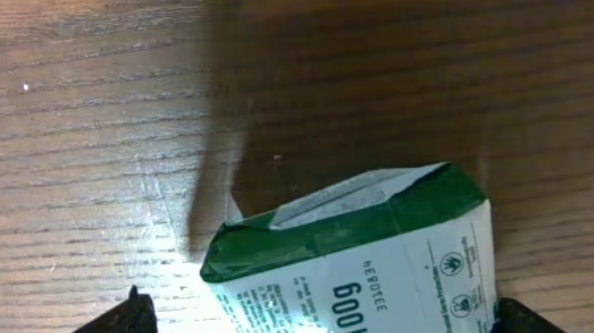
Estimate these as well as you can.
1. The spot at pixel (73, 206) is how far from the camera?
0.111m
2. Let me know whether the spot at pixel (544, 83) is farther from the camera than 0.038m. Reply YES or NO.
YES
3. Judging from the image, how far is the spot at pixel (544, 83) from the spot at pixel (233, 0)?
0.069m
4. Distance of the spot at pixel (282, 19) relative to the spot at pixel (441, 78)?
0.036m
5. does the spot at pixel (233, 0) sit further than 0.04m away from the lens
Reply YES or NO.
YES
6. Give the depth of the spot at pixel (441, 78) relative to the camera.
0.092m
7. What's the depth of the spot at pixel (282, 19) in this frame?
0.091m
